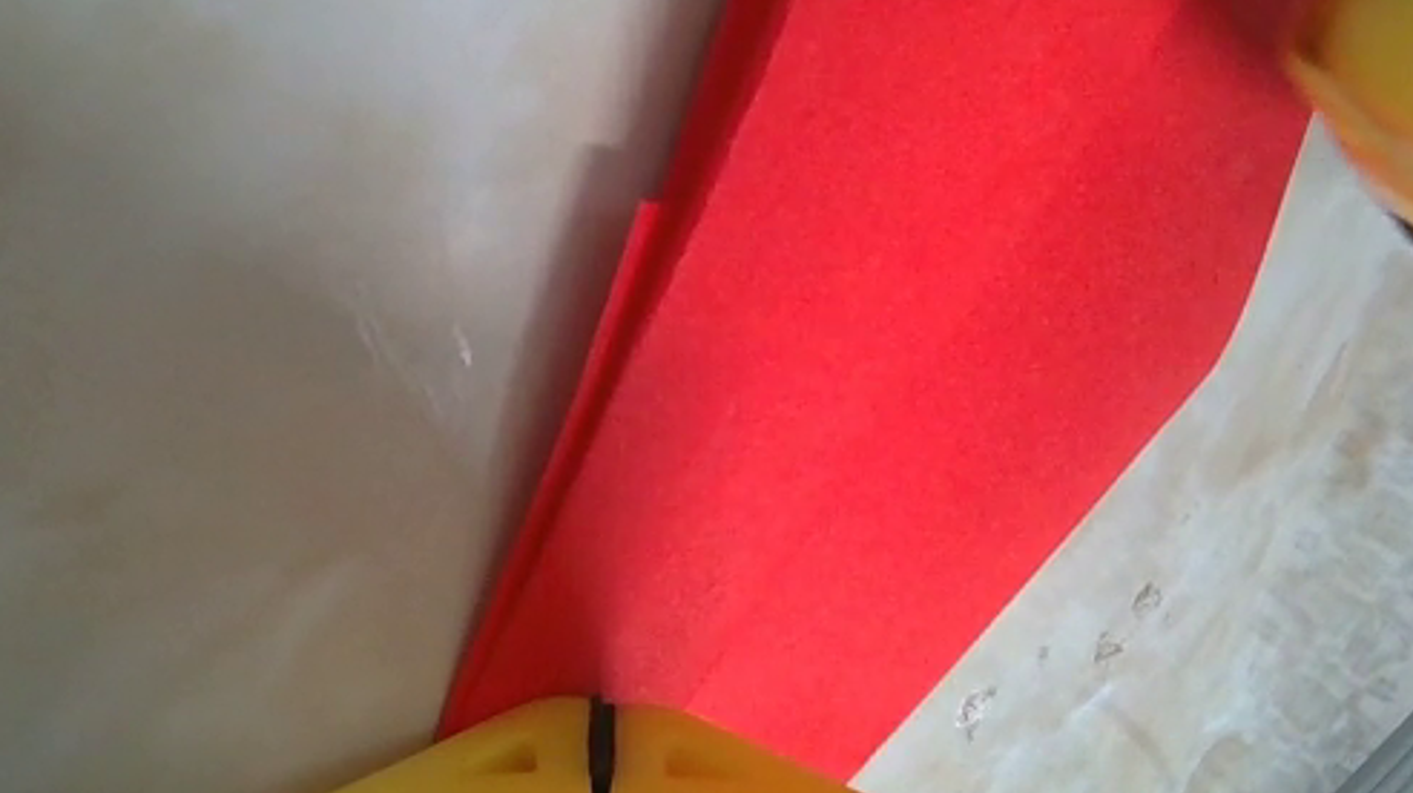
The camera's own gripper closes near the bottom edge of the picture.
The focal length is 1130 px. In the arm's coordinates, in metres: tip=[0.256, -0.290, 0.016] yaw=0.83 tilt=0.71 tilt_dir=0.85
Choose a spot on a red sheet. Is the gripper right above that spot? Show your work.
Red sheet: at (946, 254)
Going straight down, the gripper lands at: (580, 744)
Gap right in the picture ≈ 0.038 m
Gap up in the picture ≈ 0.037 m
Picture right, in the arm's axes = (cos(yaw), sin(yaw)) = (cos(0.83), sin(0.83)) = (0.675, 0.738)
Picture up, in the arm's axes = (-sin(yaw), cos(yaw)) = (-0.738, 0.675)
Move = gap right × picture right + gap up × picture up = 0.038 × (0.675, 0.738) + 0.037 × (-0.738, 0.675) = (-0.002, 0.053) m
Goal = tip + move = (0.256, -0.290) + (-0.002, 0.053) = (0.254, -0.237) m
Distance to move = √((-0.002)² + 0.053²) = 0.053 m
Lined up (within 0.02 m)? 0.053 ≥ 0.02, so no
